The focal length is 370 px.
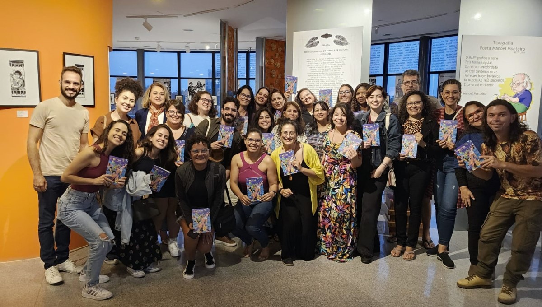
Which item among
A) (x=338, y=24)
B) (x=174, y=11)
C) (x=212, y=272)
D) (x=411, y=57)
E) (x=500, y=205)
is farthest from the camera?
(x=411, y=57)

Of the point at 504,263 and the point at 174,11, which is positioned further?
the point at 174,11

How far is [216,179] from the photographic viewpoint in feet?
11.0

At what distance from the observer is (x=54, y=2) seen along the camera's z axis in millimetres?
3641

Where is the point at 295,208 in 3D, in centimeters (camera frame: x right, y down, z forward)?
(25, 55, 371)

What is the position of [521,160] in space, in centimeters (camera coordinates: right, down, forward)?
(190, 5, 282)

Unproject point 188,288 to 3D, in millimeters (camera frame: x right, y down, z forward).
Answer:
(-698, 1145, 3146)

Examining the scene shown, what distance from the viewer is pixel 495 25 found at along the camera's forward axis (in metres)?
4.77

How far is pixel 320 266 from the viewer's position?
3.64 m

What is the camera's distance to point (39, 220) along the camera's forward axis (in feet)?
10.6

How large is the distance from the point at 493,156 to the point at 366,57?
2.76m

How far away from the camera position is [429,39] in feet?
35.0

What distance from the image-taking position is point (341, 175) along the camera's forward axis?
12.0ft

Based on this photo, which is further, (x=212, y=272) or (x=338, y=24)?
(x=338, y=24)

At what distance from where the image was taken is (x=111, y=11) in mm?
4445

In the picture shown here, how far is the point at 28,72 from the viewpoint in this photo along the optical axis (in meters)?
3.51

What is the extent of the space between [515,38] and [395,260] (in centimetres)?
324

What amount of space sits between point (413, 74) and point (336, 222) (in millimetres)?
1882

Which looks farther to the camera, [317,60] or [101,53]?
[317,60]

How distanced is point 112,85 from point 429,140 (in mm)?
14522

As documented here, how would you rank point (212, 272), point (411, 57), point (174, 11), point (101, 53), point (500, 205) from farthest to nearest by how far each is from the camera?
point (411, 57) → point (174, 11) → point (101, 53) → point (212, 272) → point (500, 205)

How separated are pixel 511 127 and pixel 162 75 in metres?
13.8

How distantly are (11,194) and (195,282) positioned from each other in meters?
1.99
